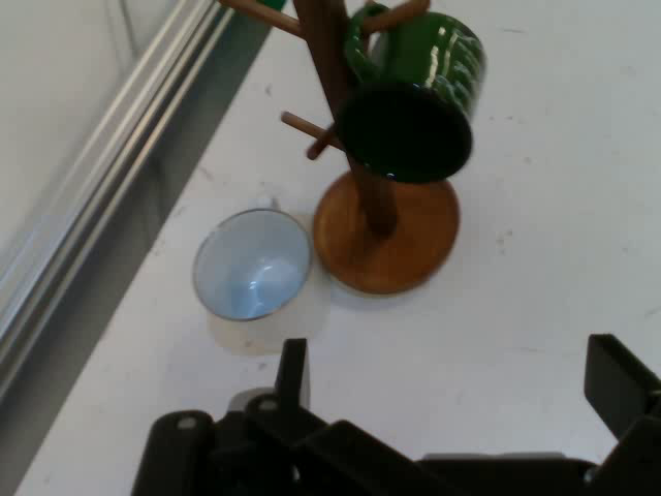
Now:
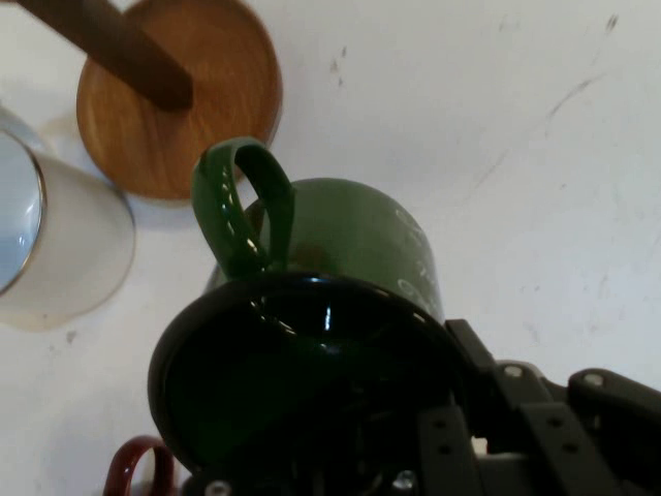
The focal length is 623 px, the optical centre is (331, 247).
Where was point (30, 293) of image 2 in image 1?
[275, 320]
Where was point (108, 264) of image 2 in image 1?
[312, 321]
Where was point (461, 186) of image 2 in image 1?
[574, 345]
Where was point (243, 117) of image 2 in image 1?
[428, 253]
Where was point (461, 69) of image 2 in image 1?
[591, 268]
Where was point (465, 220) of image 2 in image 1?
[571, 369]
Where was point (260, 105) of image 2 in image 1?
[443, 250]
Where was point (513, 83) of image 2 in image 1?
[627, 288]
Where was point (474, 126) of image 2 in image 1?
[592, 308]
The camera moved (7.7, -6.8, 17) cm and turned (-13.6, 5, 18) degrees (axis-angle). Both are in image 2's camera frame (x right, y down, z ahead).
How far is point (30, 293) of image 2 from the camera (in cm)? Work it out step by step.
In image 1: (275, 320)
Lens distortion: small
Without the rotation = (275, 320) rotated by (13.6, -5, -18) degrees = (223, 196)
Disparity in x = 223 - 30 = 193 px
Pixels from centre = 223 - 331 = -108 px
Depth = (focal length * move right - pixels from centre * move ahead) / disparity = (623 * 7.7 - (-108) * 17) / 193 = (4797.1 - (-1836)) / 193 = 6633.1 / 193 = 34.4 cm
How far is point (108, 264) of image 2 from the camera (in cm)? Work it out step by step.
In image 1: (312, 321)
Lens distortion: small
Without the rotation = (312, 321) rotated by (13.6, -5, -18) degrees = (259, 186)
Disparity in x = 259 - 108 = 151 px
Pixels from centre = 259 - 331 = -72 px
Depth = (focal length * move right - pixels from centre * move ahead) / disparity = (623 * 7.7 - (-72) * 17) / 151 = (4797.1 - (-1224)) / 151 = 6021.1 / 151 = 39.9 cm
